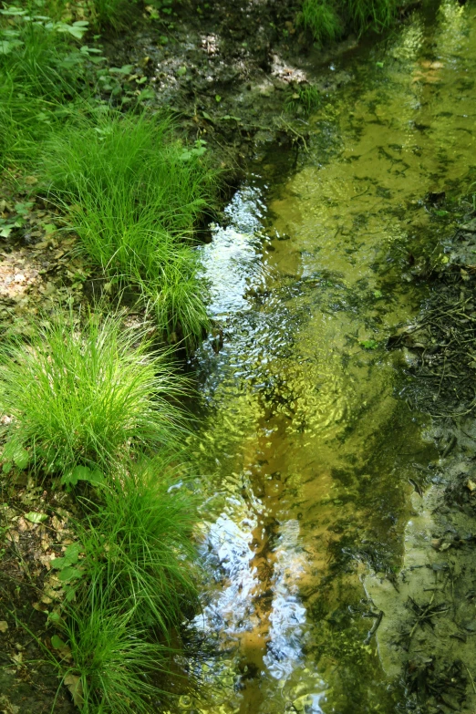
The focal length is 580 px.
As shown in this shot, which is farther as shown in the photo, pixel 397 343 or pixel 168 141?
pixel 168 141

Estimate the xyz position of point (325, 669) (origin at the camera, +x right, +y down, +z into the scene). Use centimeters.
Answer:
(37, 130, 241)

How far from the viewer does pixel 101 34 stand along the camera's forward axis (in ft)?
17.7

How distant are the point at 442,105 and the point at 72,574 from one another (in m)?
5.79

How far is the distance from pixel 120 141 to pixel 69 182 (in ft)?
1.55

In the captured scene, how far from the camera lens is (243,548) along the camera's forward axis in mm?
2873

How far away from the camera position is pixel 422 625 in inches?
97.2

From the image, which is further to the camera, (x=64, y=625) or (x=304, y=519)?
(x=304, y=519)

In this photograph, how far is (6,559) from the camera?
2.38m

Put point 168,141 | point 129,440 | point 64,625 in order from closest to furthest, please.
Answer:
point 64,625, point 129,440, point 168,141

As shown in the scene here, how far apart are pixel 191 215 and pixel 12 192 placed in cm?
126

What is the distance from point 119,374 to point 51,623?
1.16 meters

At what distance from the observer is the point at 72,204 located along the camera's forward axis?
4074mm

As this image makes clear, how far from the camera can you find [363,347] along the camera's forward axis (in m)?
3.80

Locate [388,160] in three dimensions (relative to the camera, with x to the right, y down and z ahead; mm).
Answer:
(1410, -1831, 5414)

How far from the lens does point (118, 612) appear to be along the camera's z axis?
7.93 feet

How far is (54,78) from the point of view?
15.2 feet

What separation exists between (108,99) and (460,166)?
10.4 ft

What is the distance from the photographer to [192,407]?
3.53m

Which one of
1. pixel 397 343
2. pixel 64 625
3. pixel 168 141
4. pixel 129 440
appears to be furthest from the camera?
pixel 168 141

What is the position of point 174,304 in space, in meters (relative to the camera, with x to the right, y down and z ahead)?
(-0.40, -0.34, 3.69)

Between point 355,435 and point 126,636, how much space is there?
64.8 inches

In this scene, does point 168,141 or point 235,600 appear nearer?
point 235,600
